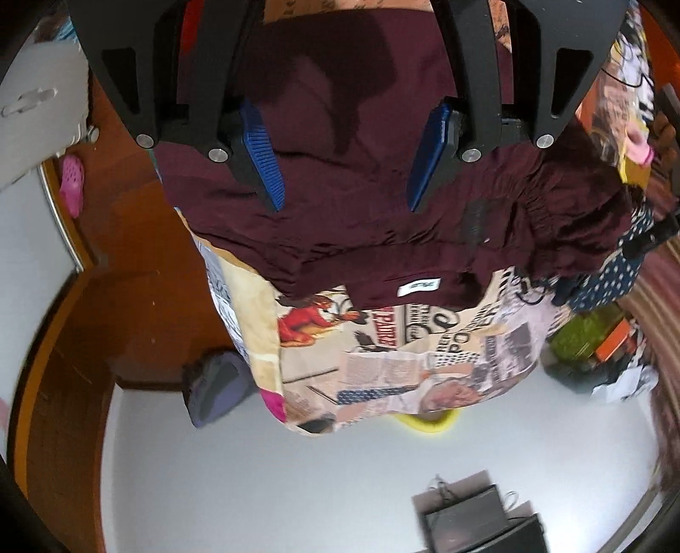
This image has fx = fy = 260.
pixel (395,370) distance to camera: 593 millimetres
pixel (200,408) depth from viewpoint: 1008 millimetres
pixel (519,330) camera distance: 557 millimetres
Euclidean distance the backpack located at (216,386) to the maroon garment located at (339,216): 1234 millimetres
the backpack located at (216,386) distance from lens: 1086 millimetres
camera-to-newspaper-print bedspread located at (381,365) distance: 589 millimetres
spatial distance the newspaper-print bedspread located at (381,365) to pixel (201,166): 556 millimetres
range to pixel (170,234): 777 millimetres
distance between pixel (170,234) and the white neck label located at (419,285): 866 millimetres
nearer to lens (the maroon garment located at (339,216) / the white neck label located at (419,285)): the maroon garment
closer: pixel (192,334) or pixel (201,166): pixel (201,166)
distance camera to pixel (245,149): 71 millimetres
